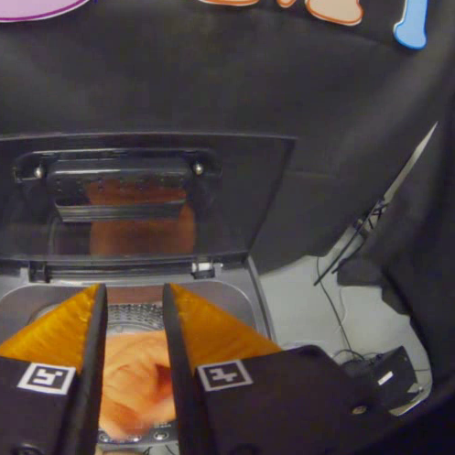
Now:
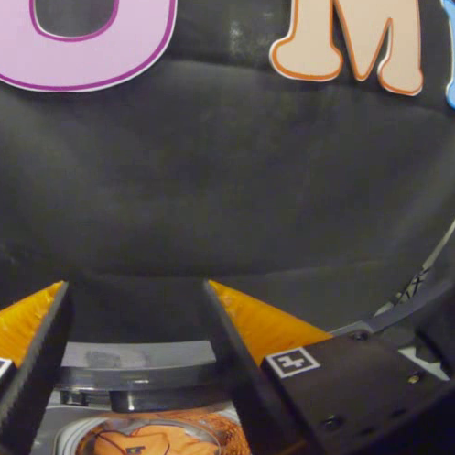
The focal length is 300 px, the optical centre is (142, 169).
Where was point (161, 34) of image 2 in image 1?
out of view
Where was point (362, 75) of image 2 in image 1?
[285, 2]
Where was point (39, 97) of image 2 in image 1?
[8, 28]
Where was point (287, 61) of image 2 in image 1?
out of view
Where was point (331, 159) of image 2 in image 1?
[258, 72]
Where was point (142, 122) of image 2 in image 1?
[88, 40]
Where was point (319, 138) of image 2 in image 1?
[244, 53]
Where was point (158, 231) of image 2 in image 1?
[108, 128]
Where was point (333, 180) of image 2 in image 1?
[261, 90]
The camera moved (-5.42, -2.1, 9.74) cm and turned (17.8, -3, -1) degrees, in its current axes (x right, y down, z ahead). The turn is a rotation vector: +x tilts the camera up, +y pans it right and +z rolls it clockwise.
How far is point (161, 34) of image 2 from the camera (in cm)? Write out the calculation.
In image 1: out of view, so can't triangulate
Depth by eye ≈ 29.1 cm
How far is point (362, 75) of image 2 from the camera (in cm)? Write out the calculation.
In image 1: (285, 2)
Lens distortion: too large to triangulate
Depth by eye ≈ 29.6 cm
